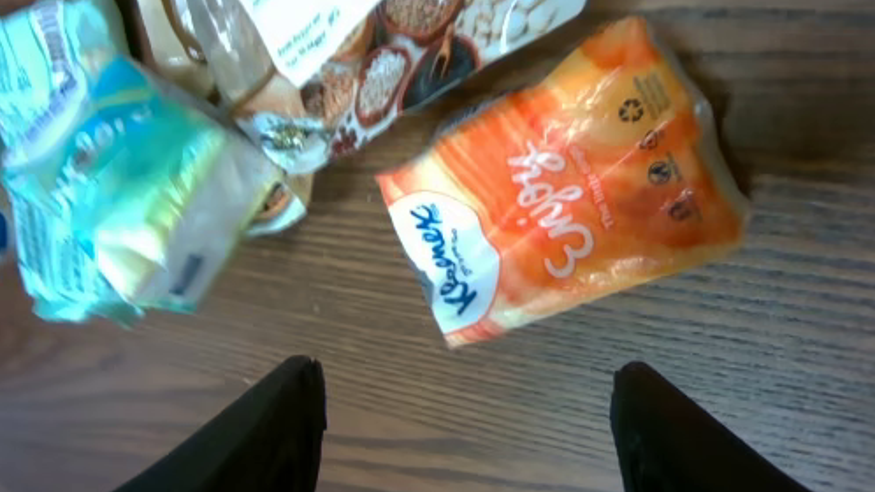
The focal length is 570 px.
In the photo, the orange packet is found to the right of the gripper.
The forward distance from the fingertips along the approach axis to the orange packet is 34 millimetres.
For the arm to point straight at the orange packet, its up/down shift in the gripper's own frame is 18 millimetres up.
